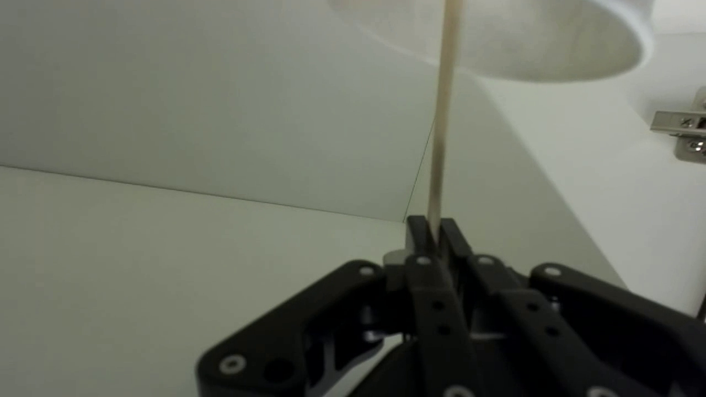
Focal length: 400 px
From where this photo was taken, how far away is point (288,98)? Roughly is fine.
39 cm
Say the depth of point (288,101). Roughly is fine.
39 cm
For point (479,87) and point (299,55), whose distance to the camera is larger?
point (479,87)
Tell me: point (139,78) or point (282,285), which is nearer the camera?
point (282,285)
Measure the straight-line distance from point (139,78) to point (282,285). Roughly is fine.
20 cm
What is the Euclidean distance between point (288,101) and point (662,264)? Roughly is fine.
34 cm
What's the depth to point (662,264)? Roughly is fine.
31 cm
Estimate the real-world distance between point (479,87) and point (299,55). Roughly is fine.
21 cm
